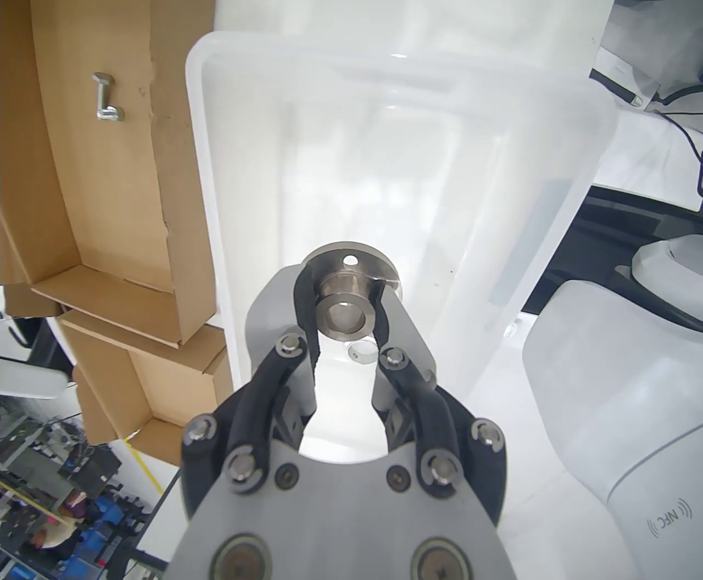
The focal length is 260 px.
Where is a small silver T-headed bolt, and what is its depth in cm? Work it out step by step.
Location: (102, 91)
Edges: (105, 73), (110, 120)
Apparent span = sqrt((110 - 105)**2 + (120 - 73)**2) = 47 px
True span ~ 3.8 cm
Depth = focal length * true span / apparent span = 260 * 3.8 / 47 = 21.0 cm
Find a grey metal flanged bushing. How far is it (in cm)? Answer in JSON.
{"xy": [344, 314], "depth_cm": 13.0}
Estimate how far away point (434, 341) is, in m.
0.288
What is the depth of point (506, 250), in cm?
22.4
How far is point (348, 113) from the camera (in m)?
0.196
